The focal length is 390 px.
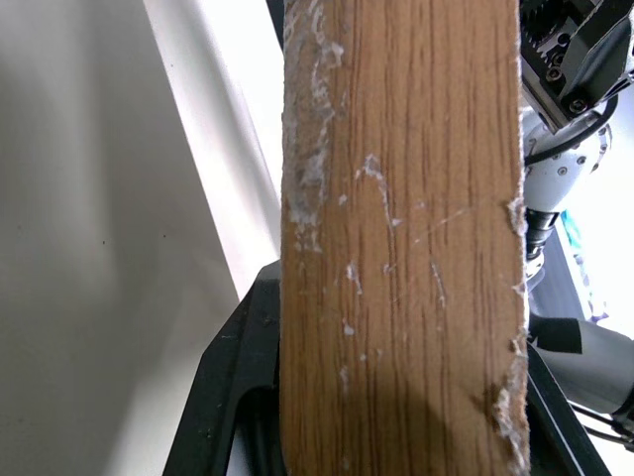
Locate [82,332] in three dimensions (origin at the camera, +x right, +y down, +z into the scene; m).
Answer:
(-0.058, 0.023, 0.096)

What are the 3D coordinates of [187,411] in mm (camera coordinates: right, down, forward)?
(-20, 27, 61)

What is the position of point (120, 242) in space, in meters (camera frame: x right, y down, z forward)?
(-0.058, 0.001, 0.114)

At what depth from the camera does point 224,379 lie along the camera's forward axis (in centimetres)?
6.5

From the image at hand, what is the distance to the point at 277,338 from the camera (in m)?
0.069

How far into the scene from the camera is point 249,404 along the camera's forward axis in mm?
63

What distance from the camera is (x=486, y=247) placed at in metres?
0.054

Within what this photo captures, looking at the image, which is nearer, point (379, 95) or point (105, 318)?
point (379, 95)

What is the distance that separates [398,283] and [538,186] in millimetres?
252

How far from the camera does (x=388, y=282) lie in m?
0.055

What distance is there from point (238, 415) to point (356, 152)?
0.045 m

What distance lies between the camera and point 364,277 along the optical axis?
0.057 meters

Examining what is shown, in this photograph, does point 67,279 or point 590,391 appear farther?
point 590,391

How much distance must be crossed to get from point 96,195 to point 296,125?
0.262 feet

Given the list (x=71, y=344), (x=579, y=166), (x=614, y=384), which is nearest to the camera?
(x=71, y=344)

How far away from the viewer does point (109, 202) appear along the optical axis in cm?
11.6

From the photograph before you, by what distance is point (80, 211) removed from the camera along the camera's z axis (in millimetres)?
106

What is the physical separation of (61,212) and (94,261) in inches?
0.59

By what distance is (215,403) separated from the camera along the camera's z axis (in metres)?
0.062

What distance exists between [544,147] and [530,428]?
0.222 metres

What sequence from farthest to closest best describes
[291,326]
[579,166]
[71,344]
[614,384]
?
[614,384]
[579,166]
[71,344]
[291,326]

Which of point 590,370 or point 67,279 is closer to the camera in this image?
point 67,279

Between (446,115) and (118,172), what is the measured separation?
10.5 centimetres
